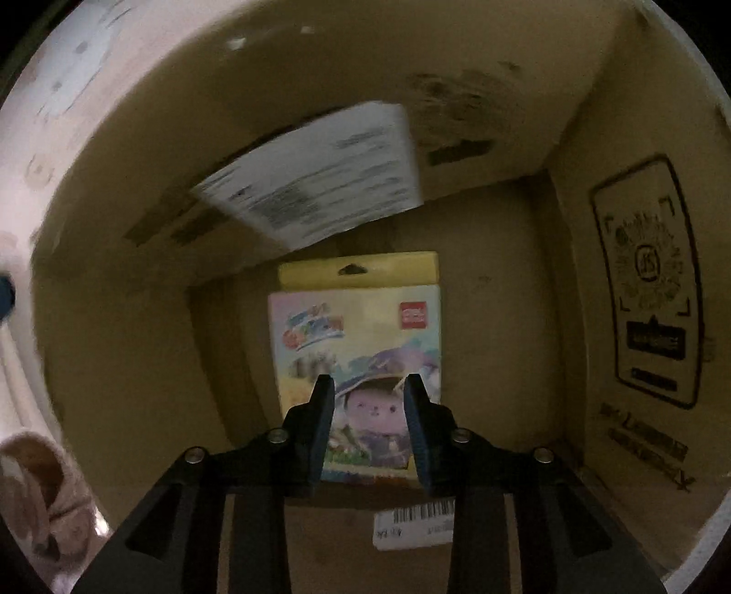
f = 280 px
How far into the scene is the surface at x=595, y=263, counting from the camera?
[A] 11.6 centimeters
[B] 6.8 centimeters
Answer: [A]
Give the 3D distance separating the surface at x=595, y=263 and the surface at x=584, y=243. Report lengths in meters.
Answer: 0.014 meters
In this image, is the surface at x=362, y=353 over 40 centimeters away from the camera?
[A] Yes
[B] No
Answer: [B]
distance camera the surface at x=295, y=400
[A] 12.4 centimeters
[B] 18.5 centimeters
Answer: [B]
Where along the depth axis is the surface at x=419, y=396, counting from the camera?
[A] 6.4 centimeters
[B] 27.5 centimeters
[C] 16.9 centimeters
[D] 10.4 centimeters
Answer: [D]
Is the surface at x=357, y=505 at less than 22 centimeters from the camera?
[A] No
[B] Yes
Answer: [B]
